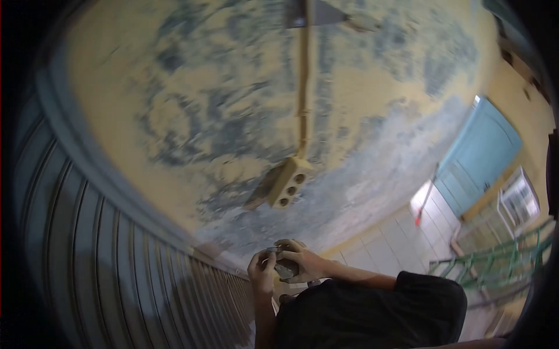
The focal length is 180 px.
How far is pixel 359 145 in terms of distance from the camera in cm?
55.7

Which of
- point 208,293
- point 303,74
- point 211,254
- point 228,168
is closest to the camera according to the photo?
point 303,74

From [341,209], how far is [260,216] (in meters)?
0.53

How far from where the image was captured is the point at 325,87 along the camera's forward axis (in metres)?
0.34

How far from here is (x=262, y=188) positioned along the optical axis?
1.679ft

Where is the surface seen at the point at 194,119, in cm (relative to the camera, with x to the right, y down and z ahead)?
(-16.7, -10.0, 28.0)

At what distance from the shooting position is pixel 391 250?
1.78 meters

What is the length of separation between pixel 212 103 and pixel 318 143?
28.9 cm

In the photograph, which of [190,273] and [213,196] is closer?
[213,196]

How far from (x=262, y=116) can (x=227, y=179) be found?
0.19 meters

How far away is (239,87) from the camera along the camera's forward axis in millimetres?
275

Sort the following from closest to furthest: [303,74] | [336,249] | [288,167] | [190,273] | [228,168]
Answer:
[303,74]
[228,168]
[288,167]
[190,273]
[336,249]

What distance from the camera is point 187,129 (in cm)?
28.9

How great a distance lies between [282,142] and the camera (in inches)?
16.26

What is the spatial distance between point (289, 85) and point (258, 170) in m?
0.23

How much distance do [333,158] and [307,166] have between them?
0.500 feet

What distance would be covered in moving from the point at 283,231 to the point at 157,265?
61.3 centimetres

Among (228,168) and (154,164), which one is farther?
(228,168)

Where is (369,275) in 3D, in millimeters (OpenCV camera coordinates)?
(213, 259, 376)

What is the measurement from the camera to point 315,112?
38.0cm

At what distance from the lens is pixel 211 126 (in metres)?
0.31

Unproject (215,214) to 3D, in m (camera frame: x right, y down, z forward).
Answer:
(-0.225, 0.124, 0.523)

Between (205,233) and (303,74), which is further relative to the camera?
(205,233)
